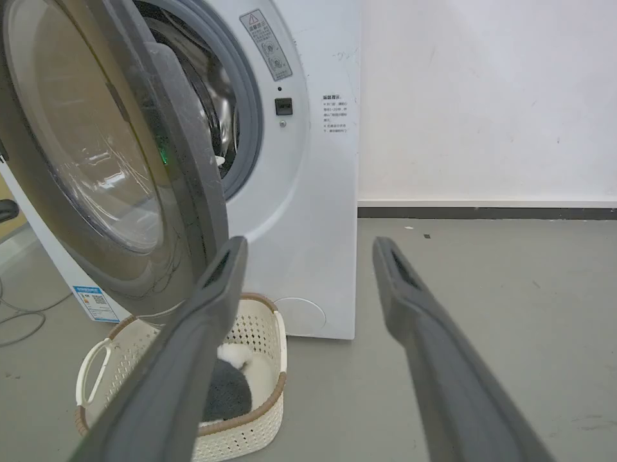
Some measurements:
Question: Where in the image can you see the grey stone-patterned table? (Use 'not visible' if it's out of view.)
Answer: not visible

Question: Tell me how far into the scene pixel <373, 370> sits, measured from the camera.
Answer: Somewhere near 24 inches.

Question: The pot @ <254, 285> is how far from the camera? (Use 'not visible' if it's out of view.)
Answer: not visible

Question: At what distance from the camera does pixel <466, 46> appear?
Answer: Pixel <466, 46> sits about 30 inches away.

